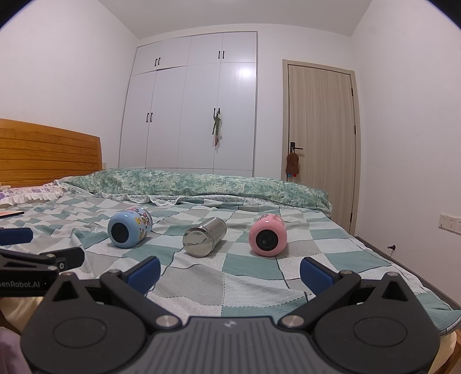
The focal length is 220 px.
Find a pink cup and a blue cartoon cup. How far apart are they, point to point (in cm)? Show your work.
Pink cup: pixel (268, 233), depth ≈ 43.1 cm
Blue cartoon cup: pixel (128, 226), depth ≈ 42.2 cm
Offset in the image plane ≈ 29.4 cm
Depth offset = 43.1 − 42.2 = 0.9 cm
Straight-line distance = √(offset in the image plane² + depth offset²) = √(29.4² + 0.9²) = 29.4 cm
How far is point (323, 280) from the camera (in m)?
0.100
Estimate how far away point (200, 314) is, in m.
0.216
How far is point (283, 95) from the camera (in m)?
2.143
